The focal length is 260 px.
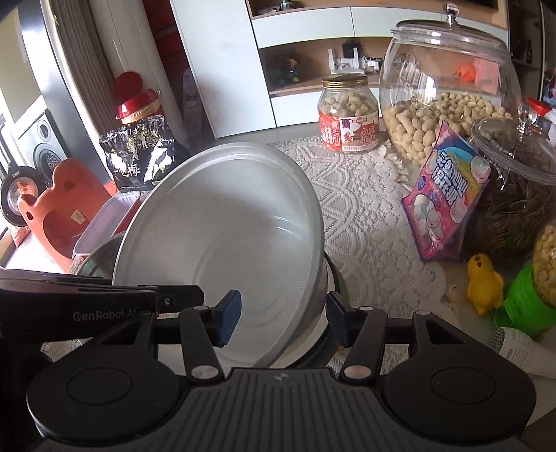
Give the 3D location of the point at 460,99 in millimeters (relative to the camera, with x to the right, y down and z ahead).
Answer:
(316, -237, 329)

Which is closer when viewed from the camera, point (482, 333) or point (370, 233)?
point (482, 333)

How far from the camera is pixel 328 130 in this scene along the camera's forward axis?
462mm

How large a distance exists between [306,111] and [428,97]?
1361mm

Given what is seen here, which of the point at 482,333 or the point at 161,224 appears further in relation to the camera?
the point at 482,333

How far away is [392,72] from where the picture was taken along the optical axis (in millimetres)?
357

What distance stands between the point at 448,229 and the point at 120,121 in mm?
1779

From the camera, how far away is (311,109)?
1.544m

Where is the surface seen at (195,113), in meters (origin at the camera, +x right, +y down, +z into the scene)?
(-0.675, -0.943, 1.790)

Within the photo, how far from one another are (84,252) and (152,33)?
172.0cm

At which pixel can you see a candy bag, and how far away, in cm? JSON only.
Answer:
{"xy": [448, 195], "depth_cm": 25.3}

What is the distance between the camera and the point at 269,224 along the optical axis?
0.144 metres

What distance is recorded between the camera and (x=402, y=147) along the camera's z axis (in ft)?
1.312

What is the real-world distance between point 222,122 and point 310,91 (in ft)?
2.094

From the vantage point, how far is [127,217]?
42.3 cm

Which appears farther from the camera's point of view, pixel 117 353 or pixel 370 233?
pixel 370 233

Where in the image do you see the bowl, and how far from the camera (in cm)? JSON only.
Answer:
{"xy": [226, 229], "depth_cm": 15.5}

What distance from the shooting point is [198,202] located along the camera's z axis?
0.150 metres

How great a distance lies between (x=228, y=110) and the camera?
1.587 m
